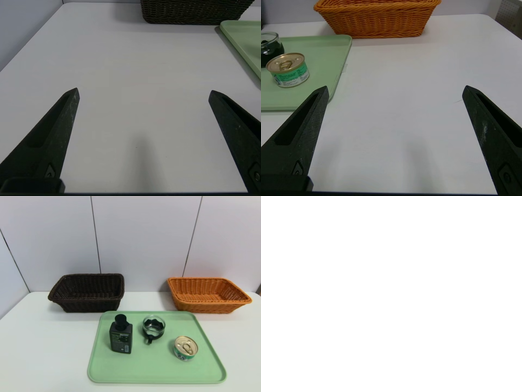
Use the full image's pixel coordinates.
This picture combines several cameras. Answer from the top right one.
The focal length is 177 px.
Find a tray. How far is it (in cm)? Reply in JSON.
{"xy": [324, 54], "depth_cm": 39.9}
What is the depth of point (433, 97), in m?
0.276
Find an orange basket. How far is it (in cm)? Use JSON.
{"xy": [375, 19], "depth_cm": 40.9}
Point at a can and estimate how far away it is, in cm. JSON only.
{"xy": [288, 69], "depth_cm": 29.1}
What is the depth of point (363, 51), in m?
0.405
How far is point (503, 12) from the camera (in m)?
0.869
